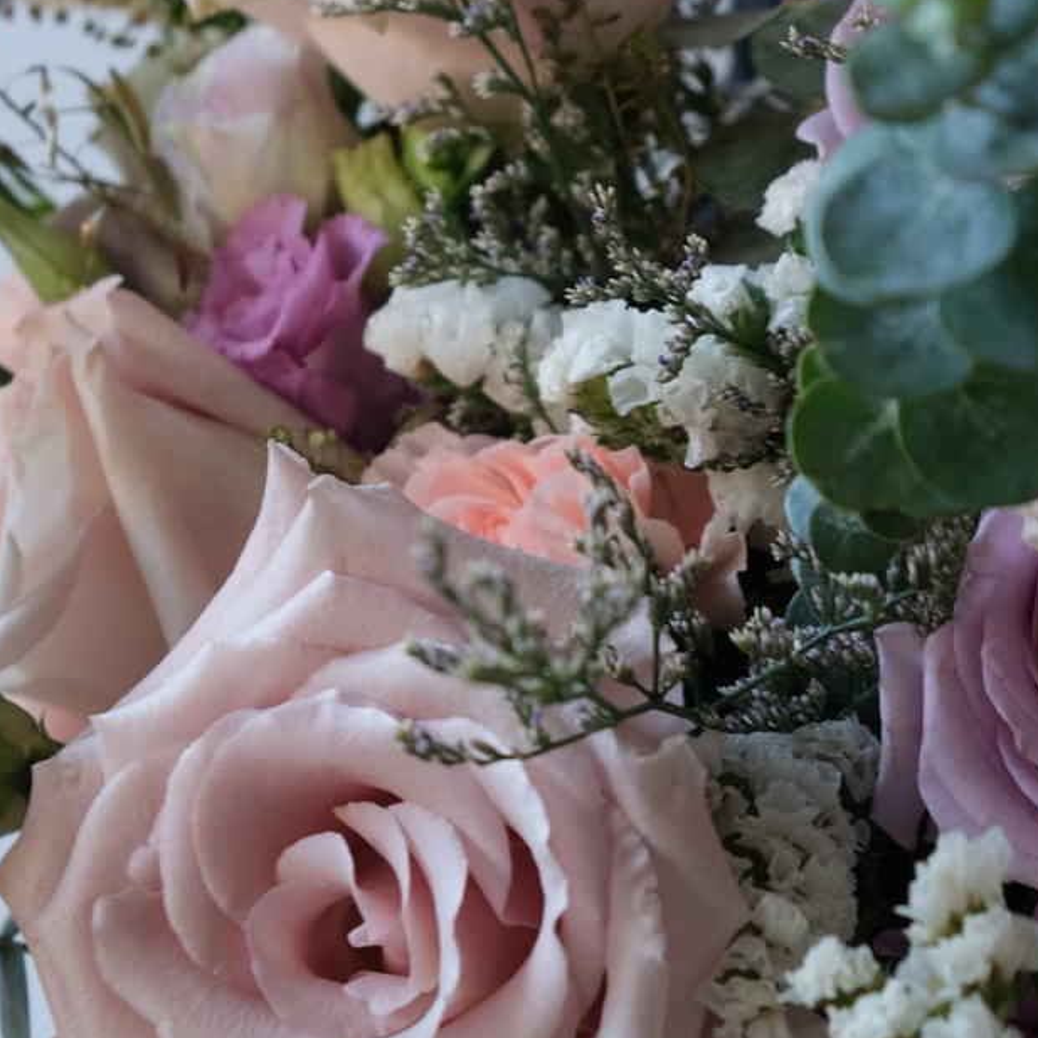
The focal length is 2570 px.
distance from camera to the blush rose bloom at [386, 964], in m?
The blush rose bloom at [386, 964] sits about 0.348 m away.
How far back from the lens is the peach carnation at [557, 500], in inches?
It's about 14.6 in away.
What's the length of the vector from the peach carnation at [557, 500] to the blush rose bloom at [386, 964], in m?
Just about 0.072 m.
